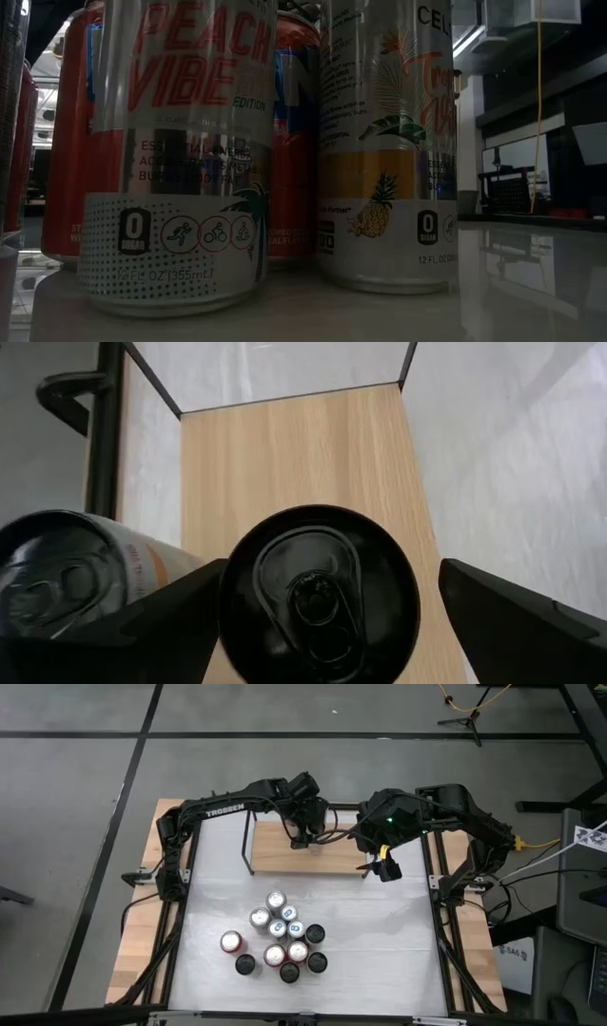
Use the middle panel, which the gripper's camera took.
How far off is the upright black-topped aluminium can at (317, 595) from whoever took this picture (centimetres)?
8.4 cm.
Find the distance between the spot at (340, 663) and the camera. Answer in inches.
3.2 in.
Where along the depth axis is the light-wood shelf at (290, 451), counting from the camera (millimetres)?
265 mm.
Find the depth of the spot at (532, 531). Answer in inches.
10.8 in.
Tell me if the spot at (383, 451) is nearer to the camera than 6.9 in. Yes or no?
No.
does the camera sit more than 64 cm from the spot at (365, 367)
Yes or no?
No.
